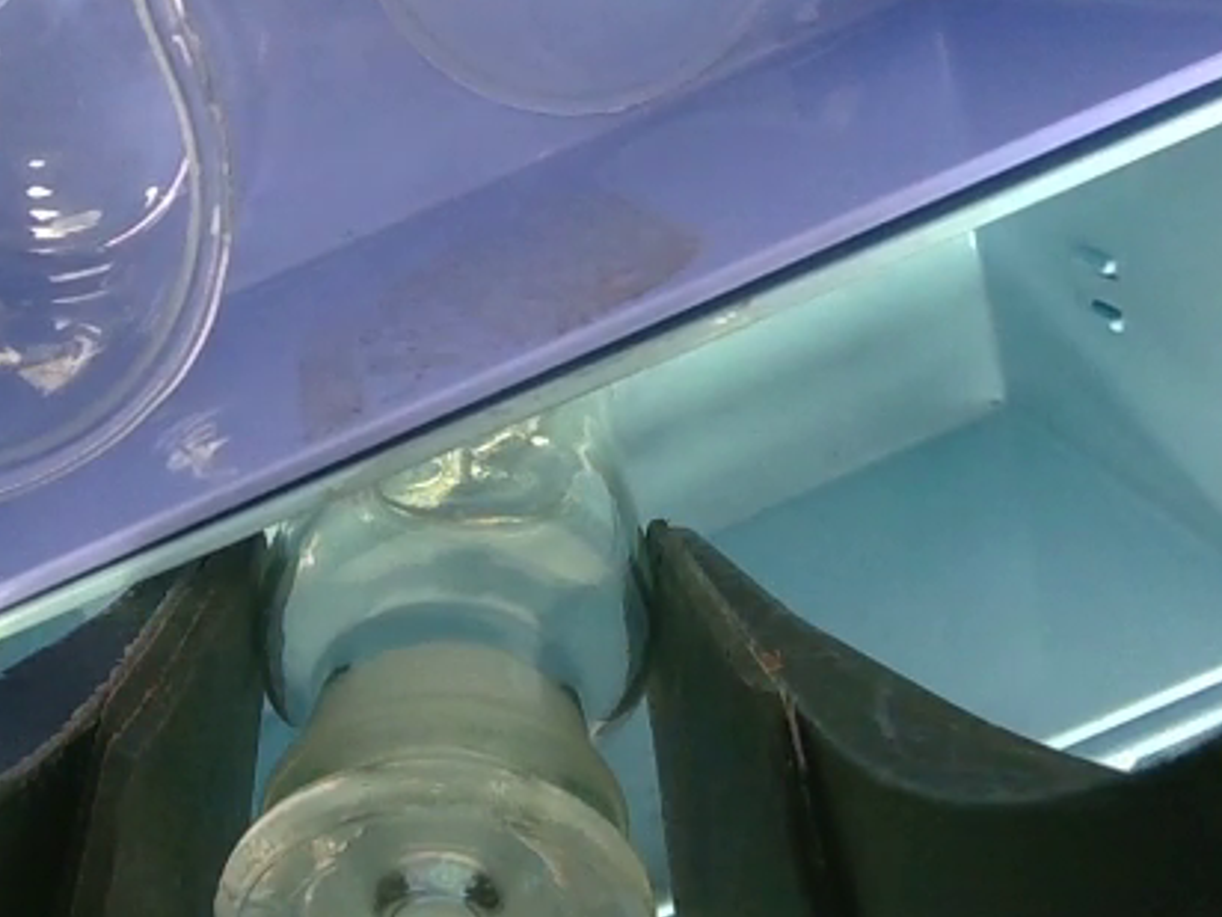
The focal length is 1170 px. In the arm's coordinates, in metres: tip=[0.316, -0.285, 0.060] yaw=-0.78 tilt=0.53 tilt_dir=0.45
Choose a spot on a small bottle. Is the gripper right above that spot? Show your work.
Small bottle: pixel (434, 888)
Spot straight below the gripper: (453, 561)
Offset right in the image ~ -0.012 m
Offset up in the image ~ -0.002 m
Image right, in the arm's axes = (cos(yaw), sin(yaw)) = (cos(-0.78), sin(-0.78)) = (0.711, -0.703)
Image up, in the arm's axes = (-sin(yaw), cos(yaw)) = (0.703, 0.711)
Move = offset right * image right + offset up * image up = -0.012 * (0.711, -0.703) + (-0.002) * (0.703, 0.711) = (-0.010, 0.007) m
Target = tip + move = (0.316, -0.285) + (-0.010, 0.007) = (0.306, -0.278) m
Length of the move = sqrt((-0.010)**2 + 0.007**2) = 0.012 m
Lined up (within 0.02 m)? 0.012 < 0.02, so yes
